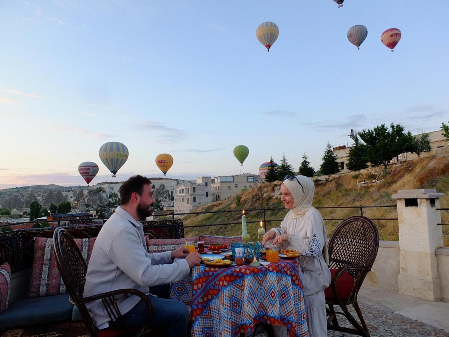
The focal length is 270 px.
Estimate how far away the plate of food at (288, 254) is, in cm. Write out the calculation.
Opposite edges: (279, 253), (299, 254)
True span ≈ 17.7 cm
Span in pixels = √((299 − 279)² + (254 − 253)²) = 20 px
Distance = focal length × true span ÷ span in pixels = 270 × 17.7 ÷ 20 = 238.9 cm
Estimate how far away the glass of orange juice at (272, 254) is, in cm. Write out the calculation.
Opposite edges: (272, 244), (272, 263)
True span ≈ 14.6 cm
Span in pixels = 263 − 244 = 19 px
Distance = focal length × true span ÷ span in pixels = 270 × 14.6 ÷ 19 = 207.5 cm
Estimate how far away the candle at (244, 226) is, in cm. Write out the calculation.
Opposite edges: (243, 210), (246, 241)
True span ≈ 28.6 cm
Span in pixels = √((246 − 243)² + (241 − 210)²) = 31 px
Distance = focal length × true span ÷ span in pixels = 270 × 28.6 ÷ 31 = 249.1 cm
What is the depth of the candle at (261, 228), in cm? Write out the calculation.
Opposite edges: (261, 220), (261, 236)
True span ≈ 14.8 cm
Span in pixels = 236 − 220 = 16 px
Distance = focal length × true span ÷ span in pixels = 270 × 14.8 ÷ 16 = 249.8 cm
